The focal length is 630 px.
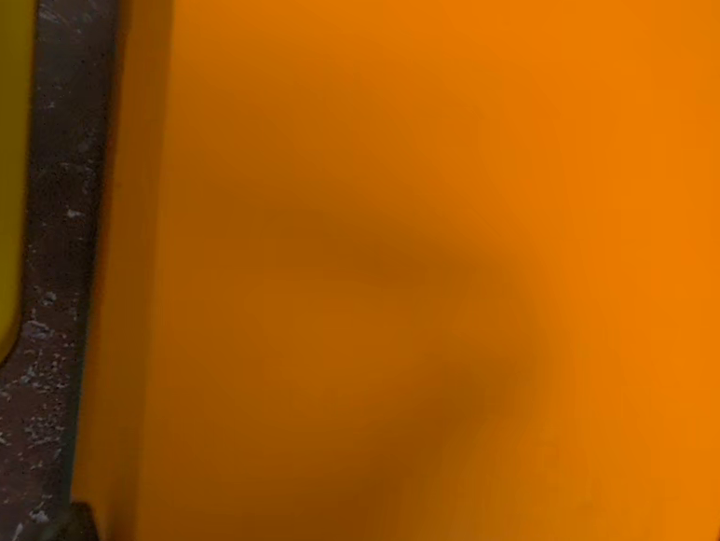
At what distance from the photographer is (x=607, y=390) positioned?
5.63 inches

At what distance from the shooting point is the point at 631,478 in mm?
143

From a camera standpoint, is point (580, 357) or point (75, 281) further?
point (75, 281)

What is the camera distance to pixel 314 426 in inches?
4.45

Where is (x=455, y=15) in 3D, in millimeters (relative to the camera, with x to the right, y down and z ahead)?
(23, -56, 140)

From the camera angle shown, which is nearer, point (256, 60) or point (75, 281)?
point (256, 60)

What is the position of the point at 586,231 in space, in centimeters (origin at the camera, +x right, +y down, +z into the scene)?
(5.5, -0.9, 14.7)

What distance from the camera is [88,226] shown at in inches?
12.60

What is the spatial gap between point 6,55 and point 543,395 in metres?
0.154

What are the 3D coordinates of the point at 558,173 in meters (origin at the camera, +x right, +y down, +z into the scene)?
(0.048, -0.022, 0.147)

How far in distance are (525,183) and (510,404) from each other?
46 mm

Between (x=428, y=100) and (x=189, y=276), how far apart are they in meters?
0.061

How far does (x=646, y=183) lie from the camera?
0.525 ft

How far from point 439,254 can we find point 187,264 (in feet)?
0.162

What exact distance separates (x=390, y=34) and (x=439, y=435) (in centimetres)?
7.8

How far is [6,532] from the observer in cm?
29.3

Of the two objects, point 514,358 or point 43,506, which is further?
point 43,506

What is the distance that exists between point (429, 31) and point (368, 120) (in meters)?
0.028

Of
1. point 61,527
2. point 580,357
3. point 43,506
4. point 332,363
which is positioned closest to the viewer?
point 61,527

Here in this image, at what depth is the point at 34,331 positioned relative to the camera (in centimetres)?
30.5

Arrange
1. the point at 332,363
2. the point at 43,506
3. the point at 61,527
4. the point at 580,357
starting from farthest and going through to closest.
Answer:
the point at 43,506
the point at 580,357
the point at 332,363
the point at 61,527

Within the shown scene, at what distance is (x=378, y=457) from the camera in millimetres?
118

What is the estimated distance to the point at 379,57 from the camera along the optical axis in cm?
12.9
